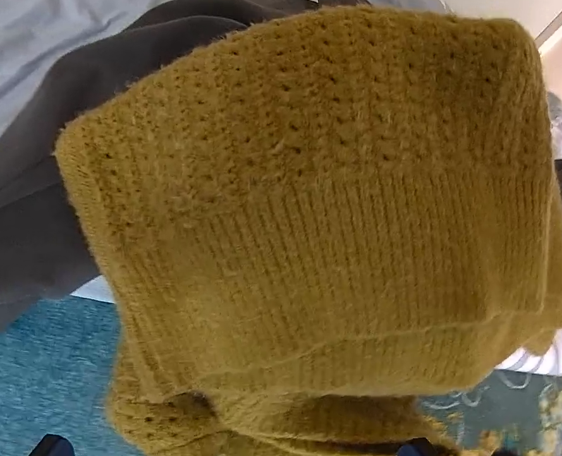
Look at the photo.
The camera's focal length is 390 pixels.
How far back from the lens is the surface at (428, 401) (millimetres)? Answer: 247 millimetres, roughly.
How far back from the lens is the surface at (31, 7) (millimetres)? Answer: 232 millimetres, roughly.
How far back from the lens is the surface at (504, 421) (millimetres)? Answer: 271 millimetres, roughly.
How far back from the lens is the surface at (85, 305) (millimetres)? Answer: 192 millimetres, roughly.
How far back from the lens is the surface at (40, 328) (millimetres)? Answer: 176 millimetres, roughly.
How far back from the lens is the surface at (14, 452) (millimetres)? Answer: 137 millimetres, roughly.
